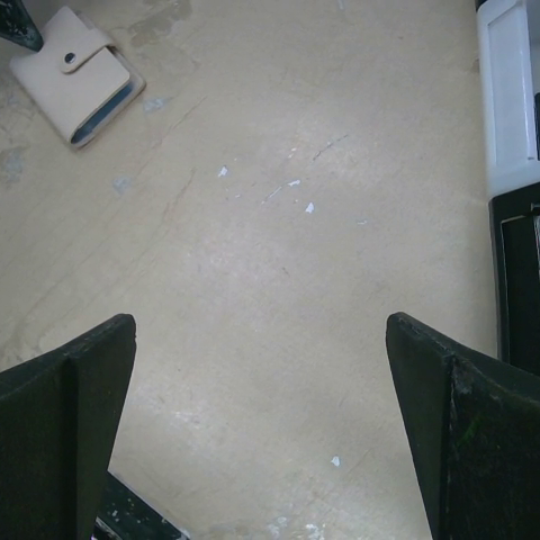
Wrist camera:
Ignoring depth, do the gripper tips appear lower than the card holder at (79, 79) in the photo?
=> Yes
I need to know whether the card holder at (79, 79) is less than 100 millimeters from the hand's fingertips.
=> No
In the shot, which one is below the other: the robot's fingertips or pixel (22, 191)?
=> The robot's fingertips
